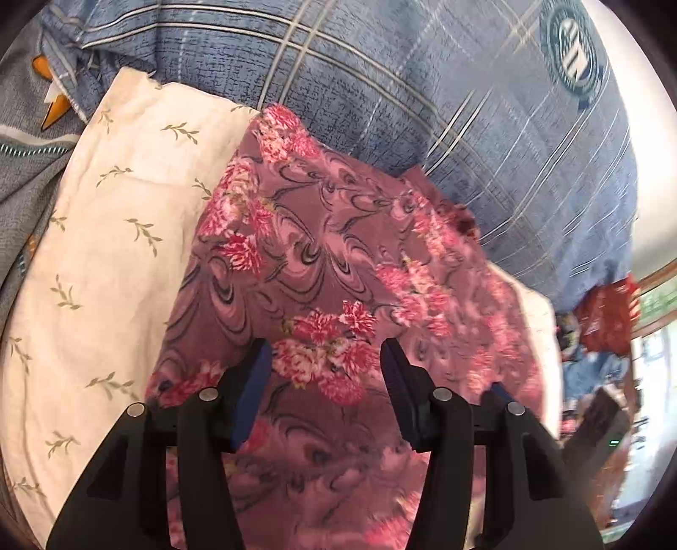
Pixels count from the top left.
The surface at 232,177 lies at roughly 131 millimetres from the camera.
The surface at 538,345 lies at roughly 416 millimetres from the camera.
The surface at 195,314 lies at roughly 104 millimetres from the camera.
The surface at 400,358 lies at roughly 97 millimetres from the camera.
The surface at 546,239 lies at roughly 273 millimetres from the camera.
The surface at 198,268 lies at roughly 111 millimetres from the camera.
